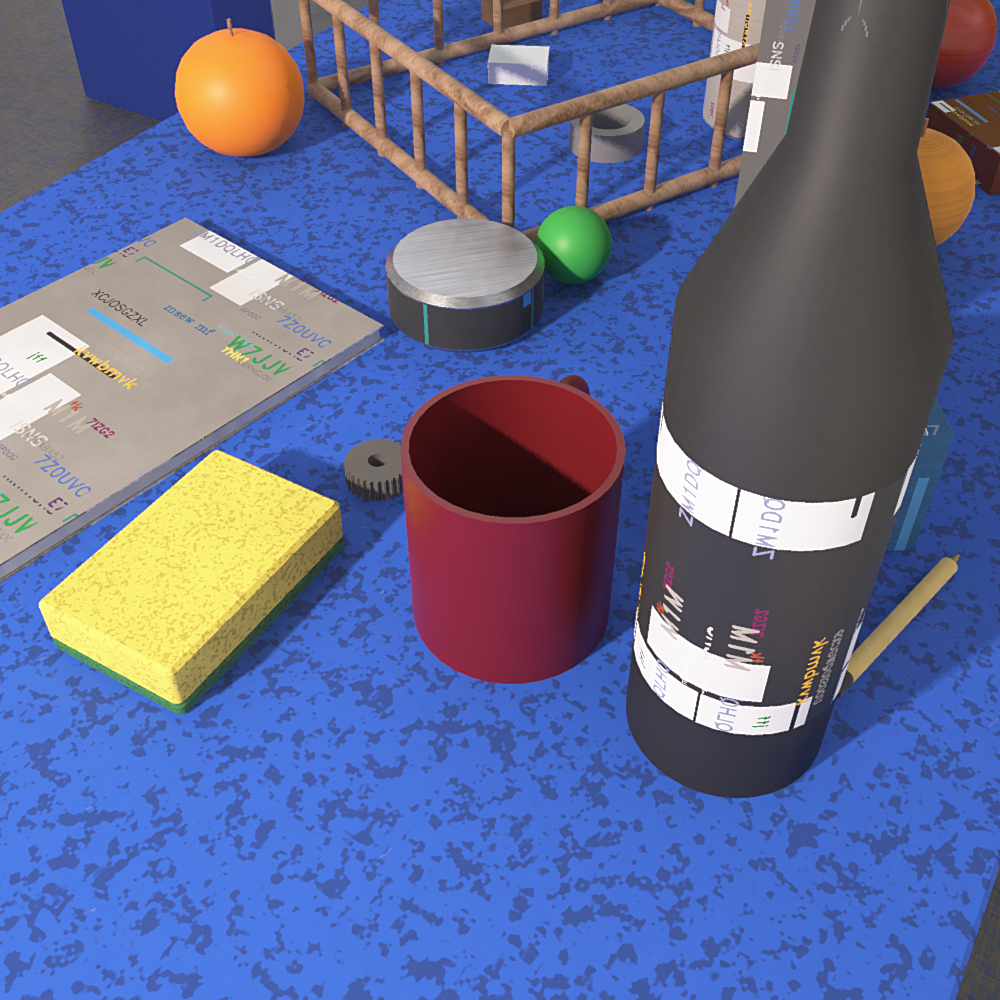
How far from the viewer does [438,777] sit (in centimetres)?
43.5

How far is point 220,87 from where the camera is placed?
2.366 ft

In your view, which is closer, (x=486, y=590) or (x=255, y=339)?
(x=486, y=590)

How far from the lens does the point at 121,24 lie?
245.9cm

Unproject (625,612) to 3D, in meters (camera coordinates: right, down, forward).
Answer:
(0.053, 0.047, 0.493)

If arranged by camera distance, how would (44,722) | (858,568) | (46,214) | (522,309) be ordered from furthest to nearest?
(46,214), (522,309), (44,722), (858,568)

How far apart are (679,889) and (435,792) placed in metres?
0.09

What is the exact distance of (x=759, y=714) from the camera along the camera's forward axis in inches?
15.47

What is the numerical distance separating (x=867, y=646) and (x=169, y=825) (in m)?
0.28

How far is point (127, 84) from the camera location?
256.2 centimetres

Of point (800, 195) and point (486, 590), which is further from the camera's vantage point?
point (486, 590)

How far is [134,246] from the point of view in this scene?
68.0 cm

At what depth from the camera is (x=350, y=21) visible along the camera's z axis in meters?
0.73

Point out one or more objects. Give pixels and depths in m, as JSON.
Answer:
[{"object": "block", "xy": [518, 65], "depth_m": 0.845}, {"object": "can", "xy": [465, 285], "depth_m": 0.606}]

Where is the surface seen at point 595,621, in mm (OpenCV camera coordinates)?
(38, 48, 465)

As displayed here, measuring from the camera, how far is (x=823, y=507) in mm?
326

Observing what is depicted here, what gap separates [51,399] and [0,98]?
7.966 ft

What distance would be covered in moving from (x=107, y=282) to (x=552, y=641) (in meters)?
0.36
